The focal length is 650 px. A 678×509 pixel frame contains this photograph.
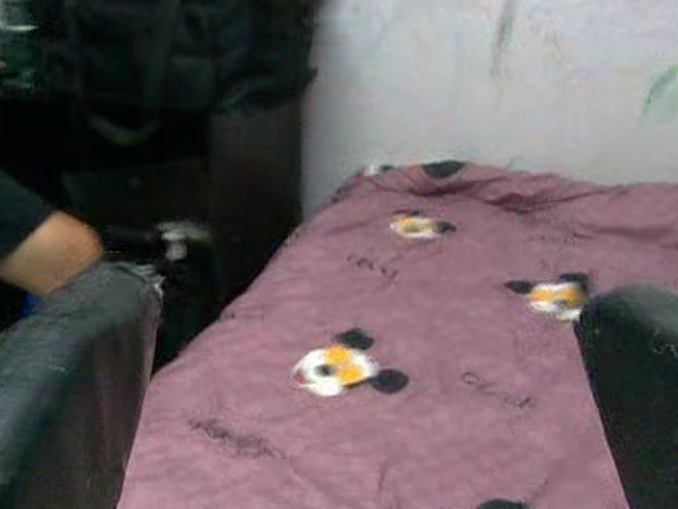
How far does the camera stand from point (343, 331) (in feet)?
2.91

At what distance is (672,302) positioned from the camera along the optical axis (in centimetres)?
8.9

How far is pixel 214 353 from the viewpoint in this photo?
2.744ft

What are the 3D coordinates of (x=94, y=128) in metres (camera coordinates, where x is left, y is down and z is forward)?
(0.424, -0.218, 1.127)

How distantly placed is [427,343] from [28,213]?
0.61 metres

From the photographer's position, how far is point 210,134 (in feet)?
3.63

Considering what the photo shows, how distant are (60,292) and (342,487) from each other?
1.961ft

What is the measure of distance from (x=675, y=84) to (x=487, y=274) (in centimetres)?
50.7

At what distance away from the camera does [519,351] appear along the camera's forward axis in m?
0.85

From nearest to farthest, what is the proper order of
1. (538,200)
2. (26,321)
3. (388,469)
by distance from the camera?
1. (26,321)
2. (388,469)
3. (538,200)

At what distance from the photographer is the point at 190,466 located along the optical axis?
25.90 inches

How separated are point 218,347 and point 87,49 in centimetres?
56.0

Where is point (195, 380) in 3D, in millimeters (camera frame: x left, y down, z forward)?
(174, 154, 785)

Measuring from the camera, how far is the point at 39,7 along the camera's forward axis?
107.4 cm

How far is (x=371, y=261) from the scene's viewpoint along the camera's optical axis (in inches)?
41.92

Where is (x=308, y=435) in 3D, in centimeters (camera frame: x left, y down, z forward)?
(3.3, 19.6, 70.1)

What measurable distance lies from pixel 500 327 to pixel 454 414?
0.652 ft

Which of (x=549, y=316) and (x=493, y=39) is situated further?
(x=493, y=39)

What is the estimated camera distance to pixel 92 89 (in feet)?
3.55

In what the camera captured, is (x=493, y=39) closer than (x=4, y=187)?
No

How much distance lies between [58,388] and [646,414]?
0.07 meters

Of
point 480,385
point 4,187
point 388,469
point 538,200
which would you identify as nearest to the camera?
point 388,469

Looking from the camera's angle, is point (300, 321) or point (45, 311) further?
point (300, 321)
